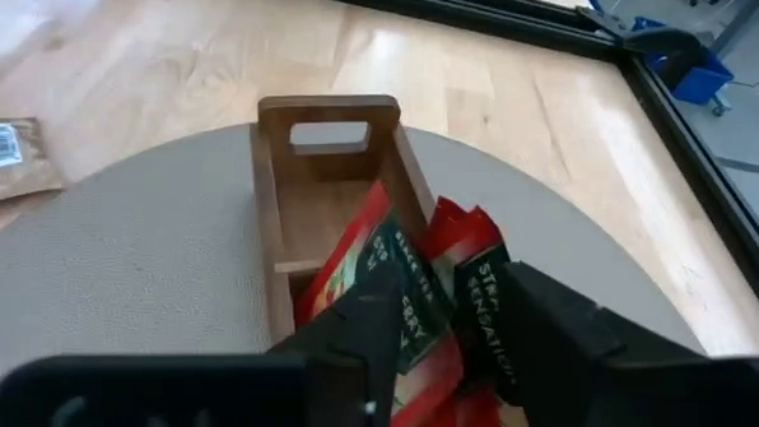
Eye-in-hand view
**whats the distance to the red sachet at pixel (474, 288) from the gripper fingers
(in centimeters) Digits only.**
0.9

